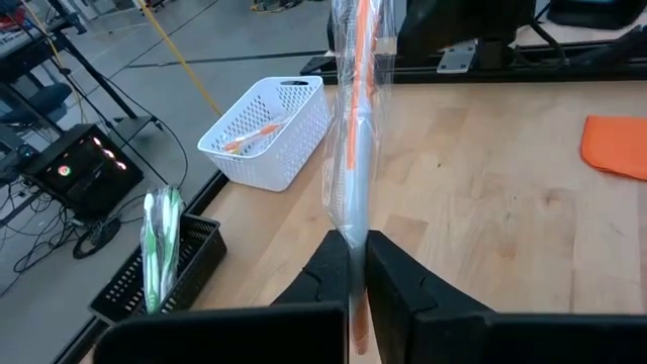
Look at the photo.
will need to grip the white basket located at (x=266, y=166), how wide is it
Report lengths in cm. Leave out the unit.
21.1

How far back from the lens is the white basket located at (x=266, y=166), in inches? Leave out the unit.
18.1

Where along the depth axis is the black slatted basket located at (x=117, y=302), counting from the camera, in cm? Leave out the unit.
41.8

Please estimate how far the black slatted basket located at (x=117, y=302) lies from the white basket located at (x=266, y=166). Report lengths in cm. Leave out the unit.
26.0

